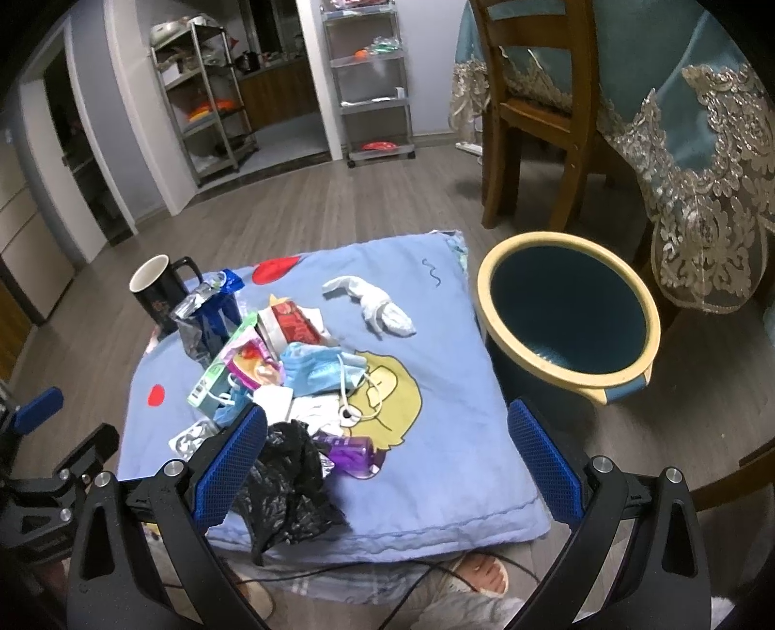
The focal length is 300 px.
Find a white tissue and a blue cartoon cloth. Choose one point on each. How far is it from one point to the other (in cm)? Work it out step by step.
White tissue: pixel (380, 309), depth ≈ 34.0 cm
Blue cartoon cloth: pixel (453, 484), depth ≈ 23.1 cm
Gap across the image ≈ 17.1 cm
Depth gap = 34.0 − 23.1 = 10.9 cm
Straight-line distance = √(gap across the image² + depth gap²) = √(17.1² + 10.9²) = 20.3 cm
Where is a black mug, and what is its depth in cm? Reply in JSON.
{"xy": [157, 285], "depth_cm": 33.7}
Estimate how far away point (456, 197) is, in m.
1.024
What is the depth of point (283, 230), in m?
1.033
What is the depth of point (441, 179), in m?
1.142
